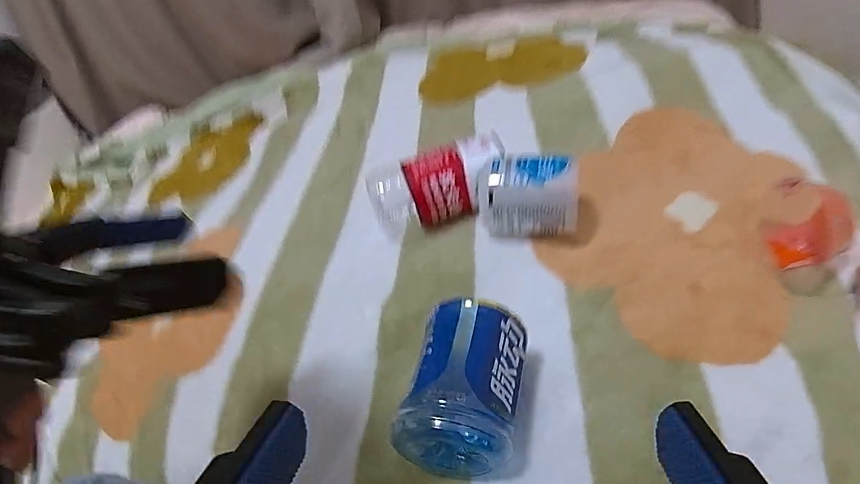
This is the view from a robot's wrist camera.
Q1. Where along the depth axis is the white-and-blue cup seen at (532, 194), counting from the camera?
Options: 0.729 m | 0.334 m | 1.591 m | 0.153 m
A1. 0.334 m

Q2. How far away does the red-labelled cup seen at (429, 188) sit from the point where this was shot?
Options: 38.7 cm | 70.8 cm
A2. 38.7 cm

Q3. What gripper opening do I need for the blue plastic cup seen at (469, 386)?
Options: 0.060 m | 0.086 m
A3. 0.060 m

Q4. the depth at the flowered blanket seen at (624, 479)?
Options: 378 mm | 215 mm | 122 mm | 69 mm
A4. 215 mm

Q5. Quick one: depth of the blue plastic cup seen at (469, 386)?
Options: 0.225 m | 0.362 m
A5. 0.225 m

